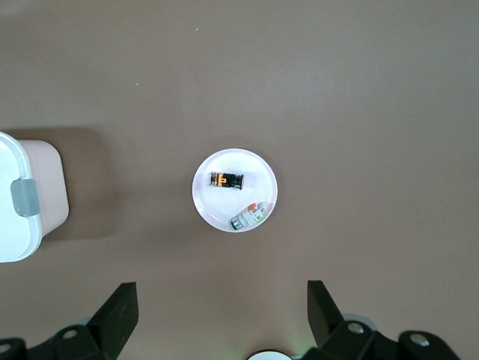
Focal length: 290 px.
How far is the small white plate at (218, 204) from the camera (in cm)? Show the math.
True size ≈ 18.4 cm
Edges: (192, 190), (277, 190)
Size in the image = 277 − 192 = 85 px
Distance = focal length × true size ÷ size in the image = 290 × 18.4 ÷ 85 = 62.8 cm
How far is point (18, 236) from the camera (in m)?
0.51
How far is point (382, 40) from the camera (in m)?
0.58
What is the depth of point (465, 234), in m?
0.65
